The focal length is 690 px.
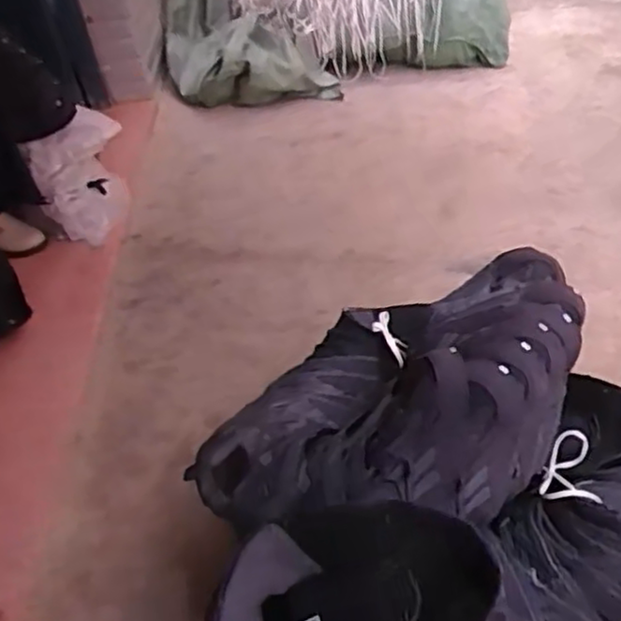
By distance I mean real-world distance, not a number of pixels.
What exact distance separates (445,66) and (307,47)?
504 mm

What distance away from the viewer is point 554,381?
2.521 feet

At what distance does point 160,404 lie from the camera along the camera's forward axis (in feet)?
4.40

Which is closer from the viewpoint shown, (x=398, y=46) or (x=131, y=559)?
(x=131, y=559)

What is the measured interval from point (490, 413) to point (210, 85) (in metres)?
1.94

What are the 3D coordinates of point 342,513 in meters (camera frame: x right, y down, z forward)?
(0.026, 0.164, 0.551)

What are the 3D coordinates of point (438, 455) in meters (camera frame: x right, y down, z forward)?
(0.144, 0.163, 0.763)

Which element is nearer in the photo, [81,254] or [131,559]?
[131,559]

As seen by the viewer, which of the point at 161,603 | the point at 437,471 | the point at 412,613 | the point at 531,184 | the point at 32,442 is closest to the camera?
the point at 412,613

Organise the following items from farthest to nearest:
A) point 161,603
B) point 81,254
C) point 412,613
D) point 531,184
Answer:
point 531,184, point 81,254, point 161,603, point 412,613

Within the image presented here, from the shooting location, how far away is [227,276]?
1.60 m

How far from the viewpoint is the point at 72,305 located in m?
1.58

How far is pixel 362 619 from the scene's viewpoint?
55.3cm

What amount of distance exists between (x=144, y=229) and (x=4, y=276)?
357mm

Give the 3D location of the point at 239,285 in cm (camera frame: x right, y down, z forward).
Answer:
(-16.1, -5.7, 158.1)

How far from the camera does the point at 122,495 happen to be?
1158mm

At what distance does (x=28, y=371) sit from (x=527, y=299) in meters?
1.02

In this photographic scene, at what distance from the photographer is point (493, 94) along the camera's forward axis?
2.41 metres

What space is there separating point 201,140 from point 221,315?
0.94 metres

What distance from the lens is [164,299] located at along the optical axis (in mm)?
1595

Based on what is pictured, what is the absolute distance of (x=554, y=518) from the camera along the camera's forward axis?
0.82 m

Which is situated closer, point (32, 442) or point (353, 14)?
point (32, 442)

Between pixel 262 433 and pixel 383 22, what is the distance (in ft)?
6.47
